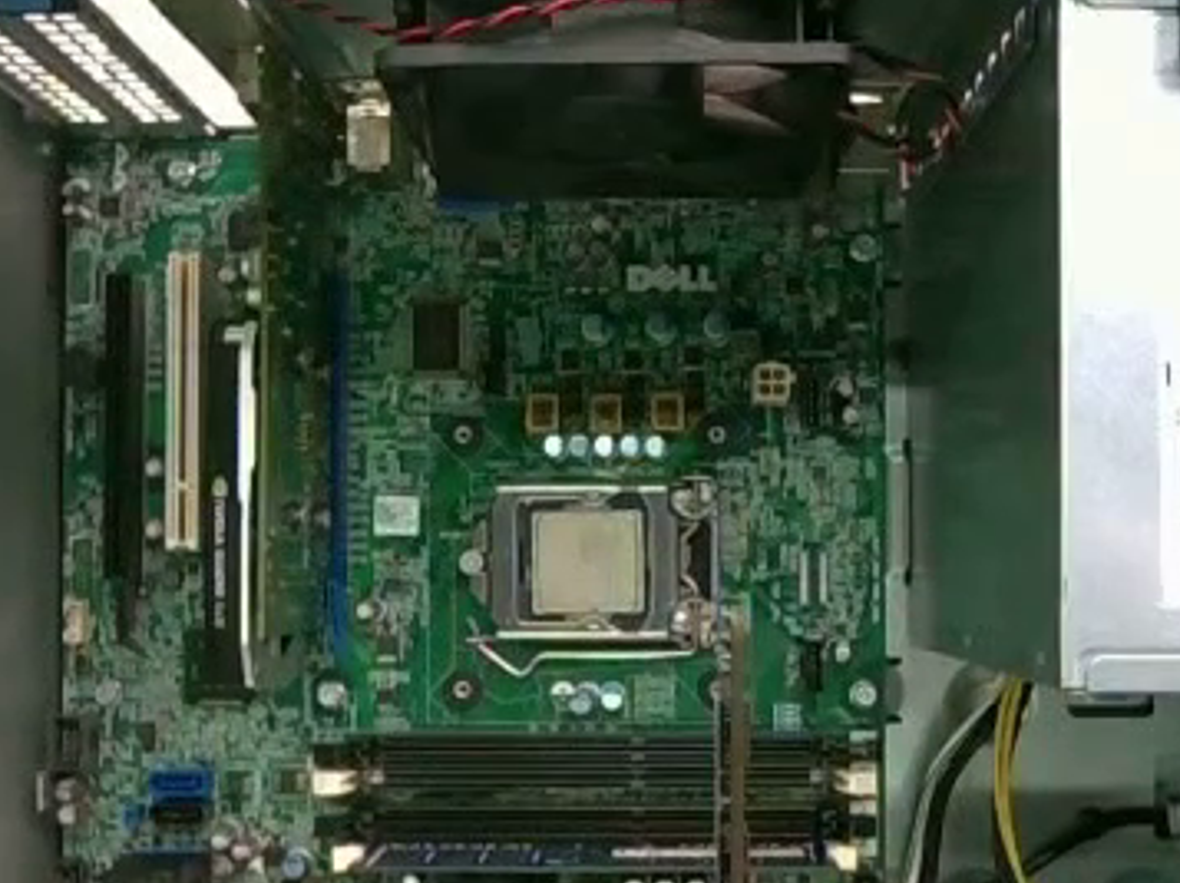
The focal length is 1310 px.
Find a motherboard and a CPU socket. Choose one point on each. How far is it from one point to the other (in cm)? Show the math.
Motherboard: pixel (434, 477), depth ≈ 38.8 cm
CPU socket: pixel (596, 563), depth ≈ 38.2 cm
Offset across the image ≈ 5.4 cm
Depth offset = 38.8 - 38.2 = 0.6 cm
Total distance = √(offset across the image² + depth offset²) = √(5.4² + 0.6²) = 5.4 cm
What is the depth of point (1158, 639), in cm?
24.5
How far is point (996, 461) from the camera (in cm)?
29.3
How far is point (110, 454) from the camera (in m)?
0.380
